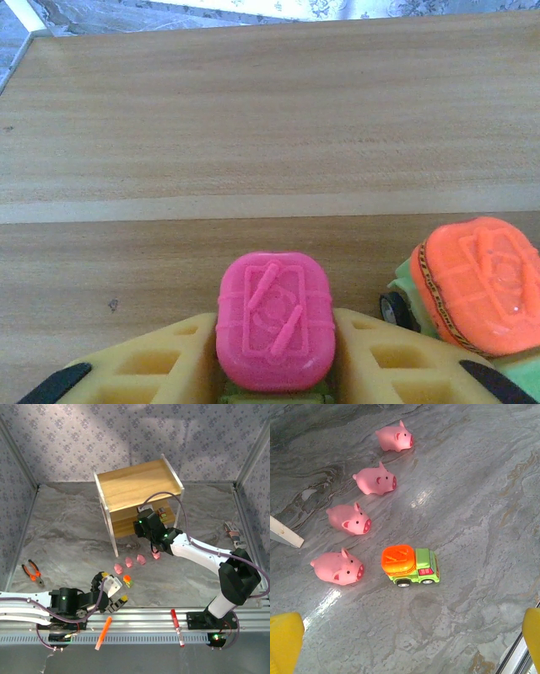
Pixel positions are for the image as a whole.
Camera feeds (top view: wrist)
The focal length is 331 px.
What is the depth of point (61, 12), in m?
0.491
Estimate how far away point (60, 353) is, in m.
0.100
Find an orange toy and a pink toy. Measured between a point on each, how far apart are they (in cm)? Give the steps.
Orange toy: at (483, 286), depth ≈ 6.9 cm
Pink toy: at (275, 318), depth ≈ 6.8 cm
Difference in the image plane ≈ 4.4 cm
Depth difference = 6.9 - 6.8 = 0.1 cm
Straight-line distance = √(difference in the image plane² + depth difference²) = √(4.4² + 0.1²) = 4.4 cm
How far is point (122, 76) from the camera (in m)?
0.164
